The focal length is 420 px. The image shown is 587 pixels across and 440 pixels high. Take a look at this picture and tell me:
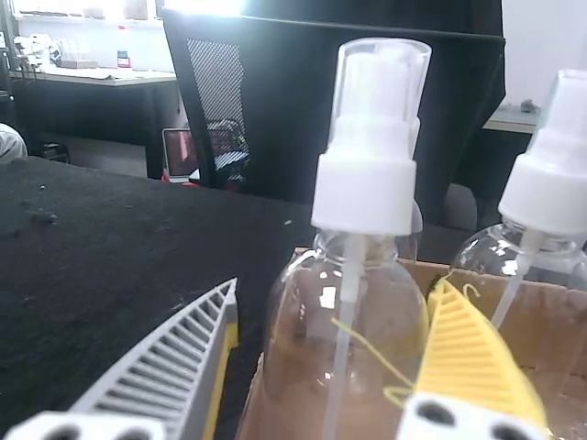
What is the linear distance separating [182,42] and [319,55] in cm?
21.5

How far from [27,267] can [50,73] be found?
7.775 feet

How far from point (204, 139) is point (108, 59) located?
2069mm

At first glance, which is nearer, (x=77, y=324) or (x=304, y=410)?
(x=304, y=410)

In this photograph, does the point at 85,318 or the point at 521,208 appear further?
the point at 85,318

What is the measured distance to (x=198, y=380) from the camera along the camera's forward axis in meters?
0.09

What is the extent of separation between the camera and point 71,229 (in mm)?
347

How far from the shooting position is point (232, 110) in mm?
680

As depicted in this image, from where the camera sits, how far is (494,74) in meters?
0.52

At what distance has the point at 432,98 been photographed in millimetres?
553

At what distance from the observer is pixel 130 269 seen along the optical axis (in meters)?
0.29

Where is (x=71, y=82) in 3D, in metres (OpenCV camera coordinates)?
(-1.185, -0.743, 2.353)

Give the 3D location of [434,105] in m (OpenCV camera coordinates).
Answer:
(0.201, -0.146, 0.560)

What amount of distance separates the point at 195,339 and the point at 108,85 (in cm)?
255.0

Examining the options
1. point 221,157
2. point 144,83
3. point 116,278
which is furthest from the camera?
point 144,83

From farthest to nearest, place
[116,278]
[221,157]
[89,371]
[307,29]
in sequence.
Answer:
[221,157], [307,29], [116,278], [89,371]

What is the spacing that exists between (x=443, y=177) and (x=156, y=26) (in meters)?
2.20

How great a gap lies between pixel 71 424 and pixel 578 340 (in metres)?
0.13

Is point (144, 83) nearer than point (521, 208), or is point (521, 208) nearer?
point (521, 208)

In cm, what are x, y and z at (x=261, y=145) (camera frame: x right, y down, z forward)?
(-3.6, -11.7, 69.2)

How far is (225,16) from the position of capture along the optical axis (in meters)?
0.55

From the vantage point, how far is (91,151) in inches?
102.95

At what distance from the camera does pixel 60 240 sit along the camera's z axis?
0.33 meters
